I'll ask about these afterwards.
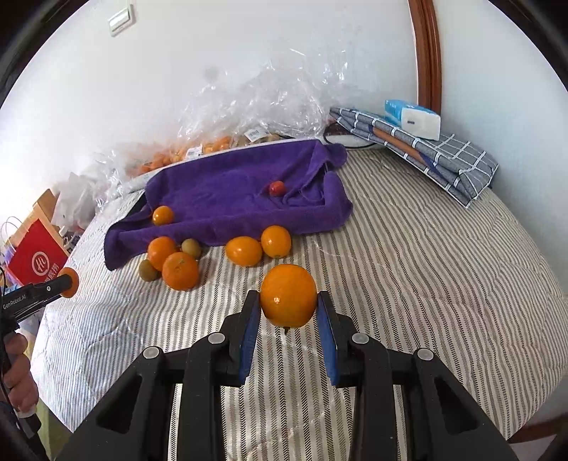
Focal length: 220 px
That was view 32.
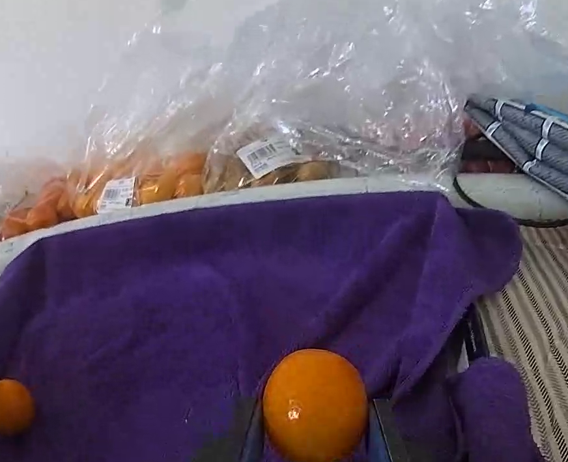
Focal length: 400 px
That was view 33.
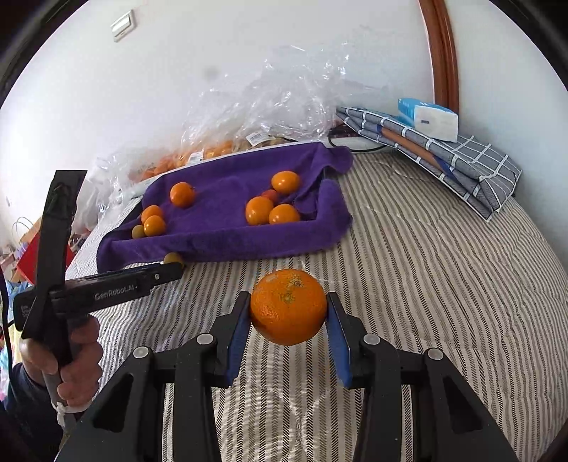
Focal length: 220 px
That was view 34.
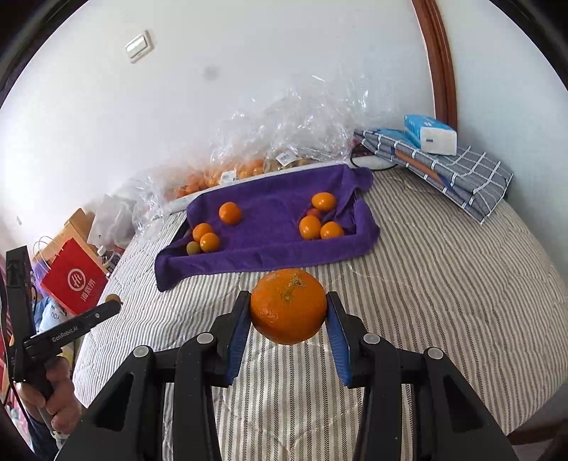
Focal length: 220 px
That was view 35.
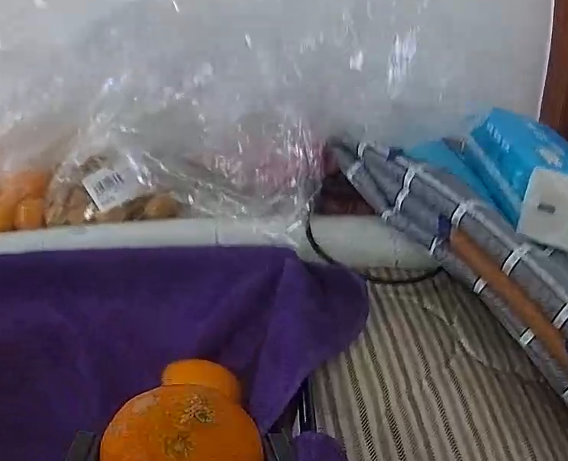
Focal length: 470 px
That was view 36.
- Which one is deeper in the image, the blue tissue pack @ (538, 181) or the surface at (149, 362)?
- Of the surface at (149, 362) and the blue tissue pack @ (538, 181), the one farther from the camera is the blue tissue pack @ (538, 181).
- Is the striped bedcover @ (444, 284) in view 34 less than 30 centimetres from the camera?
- Yes.
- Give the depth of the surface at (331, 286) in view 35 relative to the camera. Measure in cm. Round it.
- The distance from the camera to the surface at (331, 286) in view 35 comes out to 25 centimetres.
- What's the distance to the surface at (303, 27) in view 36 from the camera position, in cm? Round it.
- Measured from the camera, the surface at (303, 27) in view 36 is 31 centimetres away.
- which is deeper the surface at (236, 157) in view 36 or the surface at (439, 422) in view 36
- Of the surface at (236, 157) in view 36 and the surface at (439, 422) in view 36, the more remote from the camera is the surface at (236, 157) in view 36.
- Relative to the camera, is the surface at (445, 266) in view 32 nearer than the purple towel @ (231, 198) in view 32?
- Yes.
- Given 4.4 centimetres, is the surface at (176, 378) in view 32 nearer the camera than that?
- No.
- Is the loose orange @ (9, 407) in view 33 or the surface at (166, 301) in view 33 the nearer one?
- Of the loose orange @ (9, 407) in view 33 and the surface at (166, 301) in view 33, the shallower in depth is the loose orange @ (9, 407) in view 33.
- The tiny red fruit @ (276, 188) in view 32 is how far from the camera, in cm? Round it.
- Along the camera's viewing axis, the tiny red fruit @ (276, 188) in view 32 is 29 centimetres out.
